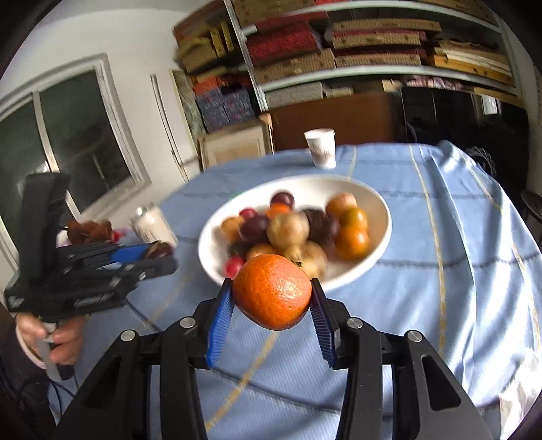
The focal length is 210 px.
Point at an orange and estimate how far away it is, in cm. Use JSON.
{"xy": [271, 289], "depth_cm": 10.2}
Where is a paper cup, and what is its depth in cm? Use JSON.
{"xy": [320, 139], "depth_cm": 43.7}
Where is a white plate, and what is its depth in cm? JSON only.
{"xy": [311, 190], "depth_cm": 35.5}
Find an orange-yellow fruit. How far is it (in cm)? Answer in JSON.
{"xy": [354, 216], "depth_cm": 22.8}
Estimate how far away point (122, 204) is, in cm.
111.5
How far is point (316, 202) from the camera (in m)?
0.338
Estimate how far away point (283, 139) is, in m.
1.314
